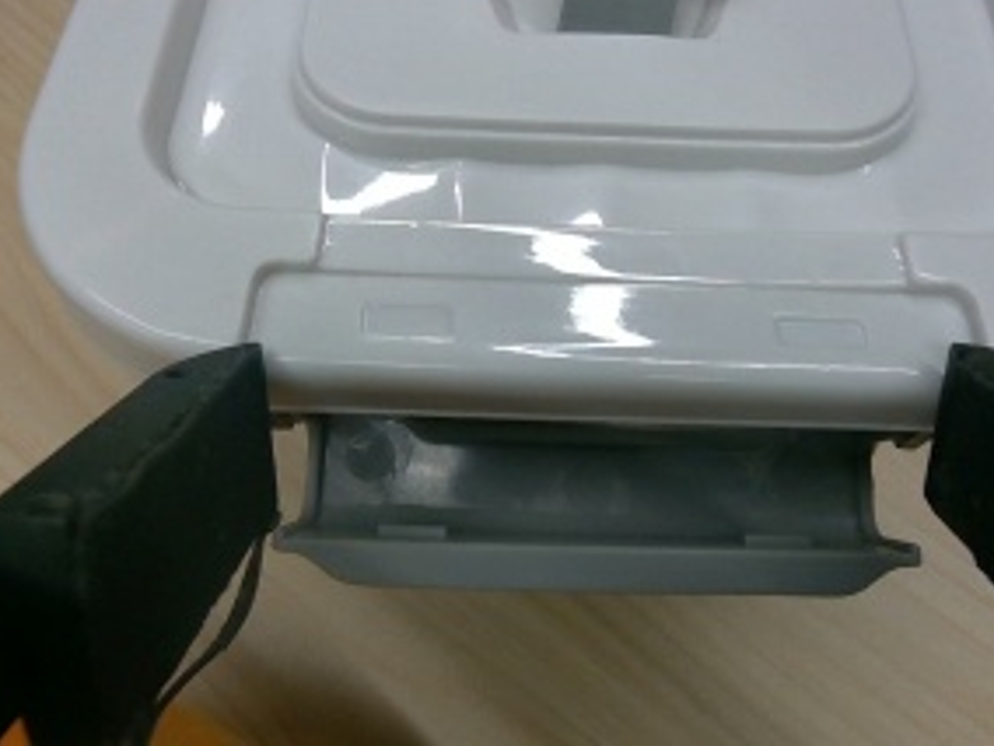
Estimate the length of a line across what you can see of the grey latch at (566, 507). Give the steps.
Actual span ≈ 8.0 cm
Endpoints: (310, 500), (874, 517)
Span in pixels = √((874 - 310)² + (517 - 500)²) = 564 px
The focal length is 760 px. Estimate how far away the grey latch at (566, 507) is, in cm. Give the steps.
Distance = focal length × actual span / span in pixels = 760 × 8.0 / 564 = 10.8 cm
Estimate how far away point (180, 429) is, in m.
0.073
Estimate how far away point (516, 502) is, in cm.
10.8
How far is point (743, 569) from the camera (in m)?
0.099
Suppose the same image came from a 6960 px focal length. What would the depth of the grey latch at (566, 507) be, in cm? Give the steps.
Distance = focal length × actual span / span in pixels = 6960 × 8.0 / 564 = 98.7 cm
